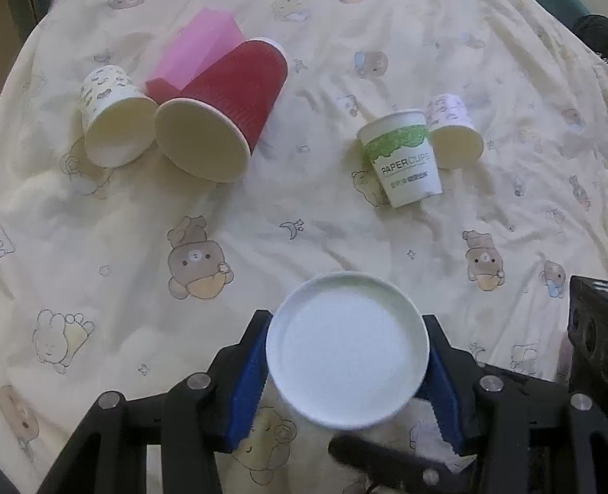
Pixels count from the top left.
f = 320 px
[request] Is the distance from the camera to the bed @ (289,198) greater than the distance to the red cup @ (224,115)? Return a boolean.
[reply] True
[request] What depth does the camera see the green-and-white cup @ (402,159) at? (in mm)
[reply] 269 mm.
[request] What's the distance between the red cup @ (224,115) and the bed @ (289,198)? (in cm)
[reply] 10.5 cm.
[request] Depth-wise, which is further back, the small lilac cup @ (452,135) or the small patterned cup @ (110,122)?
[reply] The small lilac cup.
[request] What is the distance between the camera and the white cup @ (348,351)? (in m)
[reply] 0.097 m.
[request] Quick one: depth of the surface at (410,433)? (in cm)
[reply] 23.3 cm.
